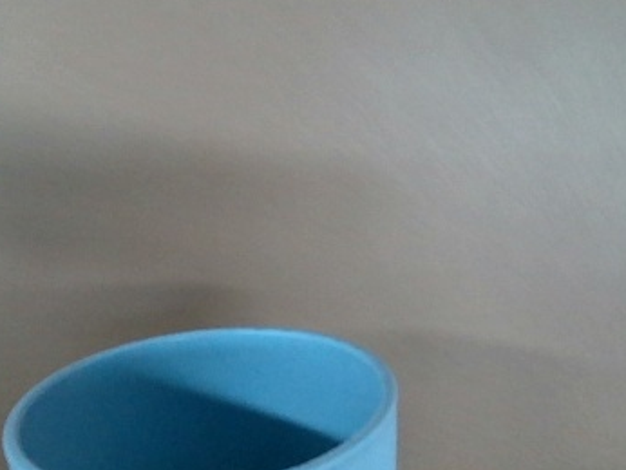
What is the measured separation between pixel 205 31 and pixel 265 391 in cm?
11.1

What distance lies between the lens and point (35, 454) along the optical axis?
13.6cm

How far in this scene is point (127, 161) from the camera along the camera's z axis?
221 millimetres

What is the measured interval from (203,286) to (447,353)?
0.270ft

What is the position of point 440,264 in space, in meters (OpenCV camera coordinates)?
(0.040, 0.010, 0.225)

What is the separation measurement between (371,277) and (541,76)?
78 millimetres

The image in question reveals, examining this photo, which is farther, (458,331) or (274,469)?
(458,331)

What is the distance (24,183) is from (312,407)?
0.397ft

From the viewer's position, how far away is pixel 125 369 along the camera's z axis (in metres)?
0.164

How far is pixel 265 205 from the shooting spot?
22.2cm

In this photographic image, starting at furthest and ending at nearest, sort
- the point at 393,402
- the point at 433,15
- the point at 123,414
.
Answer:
1. the point at 433,15
2. the point at 123,414
3. the point at 393,402

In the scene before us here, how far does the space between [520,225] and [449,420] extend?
6.8 cm

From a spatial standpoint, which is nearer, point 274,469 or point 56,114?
point 274,469

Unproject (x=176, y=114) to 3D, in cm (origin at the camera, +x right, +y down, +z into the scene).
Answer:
(-4.2, -3.7, 21.9)

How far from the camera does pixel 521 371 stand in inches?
9.03

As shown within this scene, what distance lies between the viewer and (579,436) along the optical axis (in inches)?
9.14

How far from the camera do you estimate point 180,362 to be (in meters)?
0.169

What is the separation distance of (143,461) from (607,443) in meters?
0.155

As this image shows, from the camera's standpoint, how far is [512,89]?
0.219 m

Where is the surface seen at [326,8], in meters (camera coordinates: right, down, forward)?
(0.004, -0.067, 0.216)

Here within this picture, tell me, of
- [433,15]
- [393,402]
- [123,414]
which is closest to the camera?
[393,402]

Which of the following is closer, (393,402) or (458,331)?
(393,402)

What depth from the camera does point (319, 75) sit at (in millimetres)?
218
